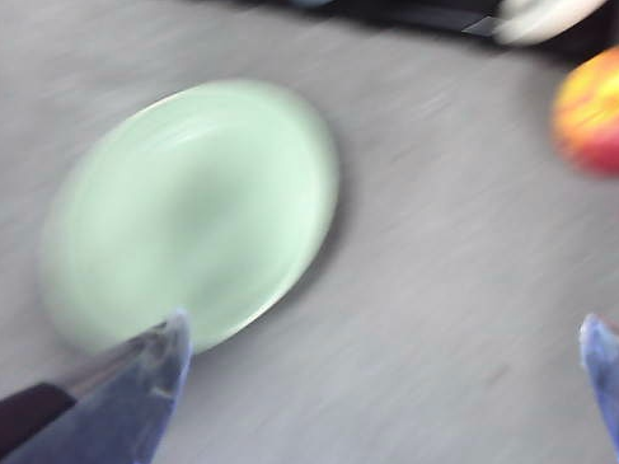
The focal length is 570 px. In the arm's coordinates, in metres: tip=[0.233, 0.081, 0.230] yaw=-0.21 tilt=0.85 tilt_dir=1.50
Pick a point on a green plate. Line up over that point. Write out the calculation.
Green plate: at (197, 210)
Where the gripper would land: (445, 440)
Error right in the picture ≈ -0.182 m
Error up in the picture ≈ 0.165 m
Picture right, in the arm's axes = (cos(yaw), sin(yaw)) = (cos(-0.21), sin(-0.21)) = (0.978, -0.208)
Picture up, in the arm's axes = (-sin(yaw), cos(yaw)) = (0.208, 0.978)
Move = error right × picture right + error up × picture up = -0.182 × (0.978, -0.208) + 0.165 × (0.208, 0.978) = (-0.144, 0.199) m
New position = tip + move = (0.233, 0.081) + (-0.144, 0.199) = (0.089, 0.280) m
Distance to move = √((-0.144)² + 0.199²) = 0.246 m
Already lined up (within 0.02 m)? 0.246 ≥ 0.02, so no
